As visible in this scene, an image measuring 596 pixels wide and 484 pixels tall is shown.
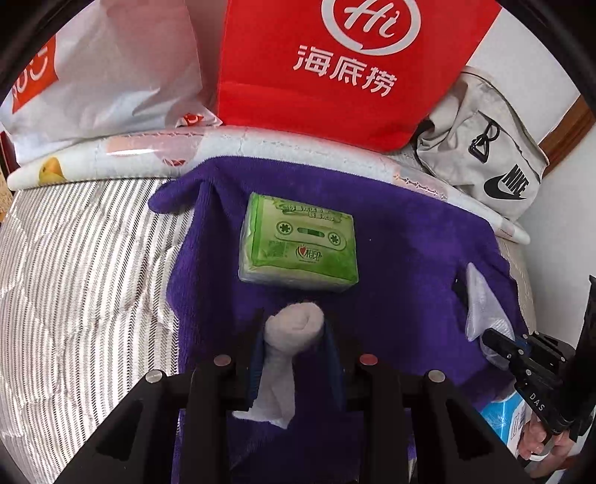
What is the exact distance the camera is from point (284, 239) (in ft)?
0.436

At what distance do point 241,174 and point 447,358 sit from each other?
0.229 meters

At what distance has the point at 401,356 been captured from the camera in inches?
5.98

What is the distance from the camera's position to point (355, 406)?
0.063 metres

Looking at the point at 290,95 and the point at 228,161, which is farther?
the point at 290,95

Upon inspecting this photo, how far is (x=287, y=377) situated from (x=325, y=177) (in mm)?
133

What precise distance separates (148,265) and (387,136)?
0.267 m

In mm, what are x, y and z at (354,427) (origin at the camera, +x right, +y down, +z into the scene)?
(40, 113, 119)

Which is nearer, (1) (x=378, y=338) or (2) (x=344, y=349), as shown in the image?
(2) (x=344, y=349)

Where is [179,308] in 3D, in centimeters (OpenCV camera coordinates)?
(-5.7, 2.5, 10.1)

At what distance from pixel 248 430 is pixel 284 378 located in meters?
0.044

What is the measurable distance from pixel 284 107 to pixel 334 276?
17.0cm

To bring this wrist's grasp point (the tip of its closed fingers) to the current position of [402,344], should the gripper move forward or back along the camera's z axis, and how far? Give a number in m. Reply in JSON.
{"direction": "forward", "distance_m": 0.026}

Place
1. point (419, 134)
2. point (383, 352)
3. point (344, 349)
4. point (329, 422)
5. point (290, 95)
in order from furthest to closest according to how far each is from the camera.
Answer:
1. point (419, 134)
2. point (290, 95)
3. point (383, 352)
4. point (329, 422)
5. point (344, 349)

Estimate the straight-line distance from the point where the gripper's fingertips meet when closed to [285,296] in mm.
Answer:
20

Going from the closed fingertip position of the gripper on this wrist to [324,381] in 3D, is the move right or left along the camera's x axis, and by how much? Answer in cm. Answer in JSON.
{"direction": "right", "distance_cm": 1.9}

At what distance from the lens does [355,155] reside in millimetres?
178

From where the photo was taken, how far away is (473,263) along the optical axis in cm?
21.7

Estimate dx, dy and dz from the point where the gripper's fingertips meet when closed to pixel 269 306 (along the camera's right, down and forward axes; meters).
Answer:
(-0.015, -0.005, 0.012)

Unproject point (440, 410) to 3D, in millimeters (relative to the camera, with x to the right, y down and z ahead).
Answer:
(44, 45, 47)

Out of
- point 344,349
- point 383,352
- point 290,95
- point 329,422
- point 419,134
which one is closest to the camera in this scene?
point 344,349

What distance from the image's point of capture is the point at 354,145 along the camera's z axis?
232mm

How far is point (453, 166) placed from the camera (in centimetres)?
22.7

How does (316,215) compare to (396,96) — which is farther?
(396,96)

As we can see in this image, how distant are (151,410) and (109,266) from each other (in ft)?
0.412

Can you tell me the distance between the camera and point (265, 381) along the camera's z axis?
10.2cm

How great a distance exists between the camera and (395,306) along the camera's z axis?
16.8 centimetres
